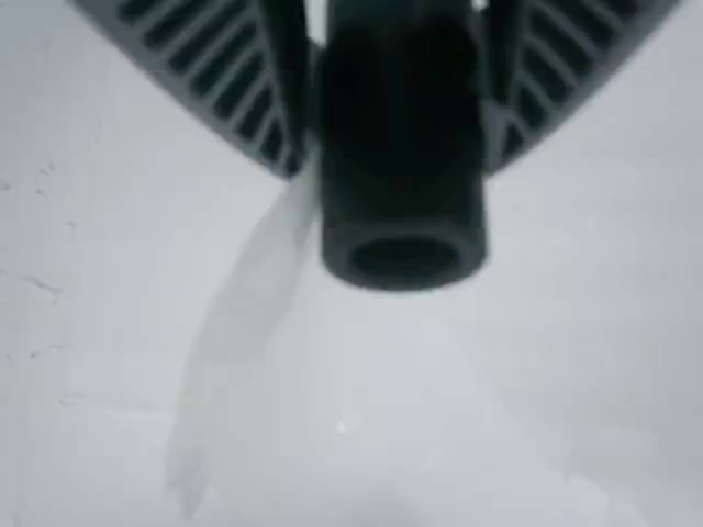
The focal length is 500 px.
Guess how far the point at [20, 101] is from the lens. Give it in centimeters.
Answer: It's 24.0cm away.
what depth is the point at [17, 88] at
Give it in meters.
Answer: 0.238m from the camera.
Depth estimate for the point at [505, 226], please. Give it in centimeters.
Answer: Close to 23.5cm.
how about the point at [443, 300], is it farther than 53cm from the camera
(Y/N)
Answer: N
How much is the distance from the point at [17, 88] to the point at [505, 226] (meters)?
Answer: That's roughly 0.241m.
